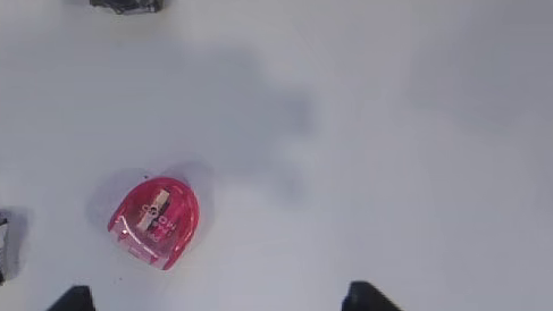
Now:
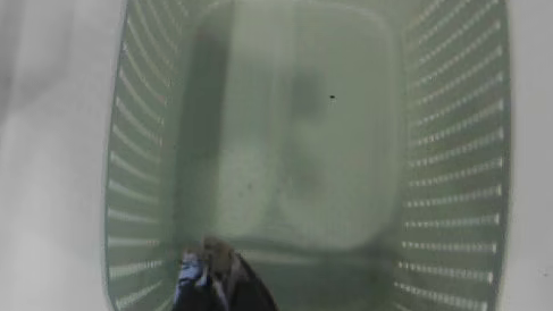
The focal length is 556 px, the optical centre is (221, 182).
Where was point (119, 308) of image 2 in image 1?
out of view
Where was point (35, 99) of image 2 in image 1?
out of view
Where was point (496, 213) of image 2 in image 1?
out of view
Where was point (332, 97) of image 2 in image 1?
out of view
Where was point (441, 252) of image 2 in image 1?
out of view
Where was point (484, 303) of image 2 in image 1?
out of view
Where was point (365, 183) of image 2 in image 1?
out of view
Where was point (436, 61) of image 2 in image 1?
out of view
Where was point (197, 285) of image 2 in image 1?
on the gripper
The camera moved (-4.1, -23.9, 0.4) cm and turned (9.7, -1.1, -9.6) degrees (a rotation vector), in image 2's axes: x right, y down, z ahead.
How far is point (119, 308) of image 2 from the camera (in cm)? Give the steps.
Same point in image 1: out of view, so can't triangulate
Depth by eye ≈ 21.0 cm
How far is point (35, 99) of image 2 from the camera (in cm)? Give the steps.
Same point in image 1: out of view, so can't triangulate
Depth by eye ≈ 31.4 cm
